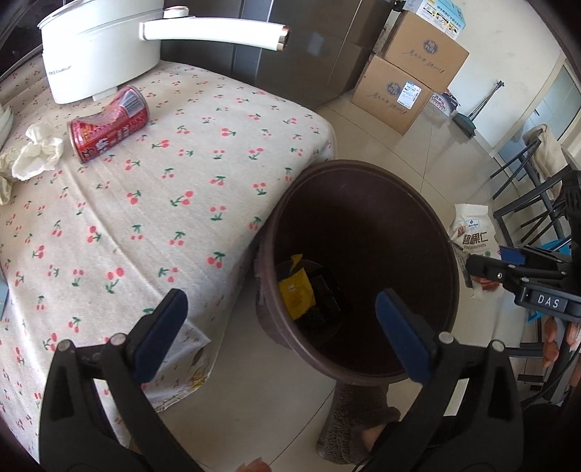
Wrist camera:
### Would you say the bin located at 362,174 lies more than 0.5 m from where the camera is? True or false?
False.

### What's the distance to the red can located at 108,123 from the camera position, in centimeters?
13.7 cm.

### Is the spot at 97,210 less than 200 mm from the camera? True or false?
True.

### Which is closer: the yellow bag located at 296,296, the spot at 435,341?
The spot at 435,341.

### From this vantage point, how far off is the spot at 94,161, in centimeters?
15.2 cm.

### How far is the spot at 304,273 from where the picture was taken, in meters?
0.383 m.

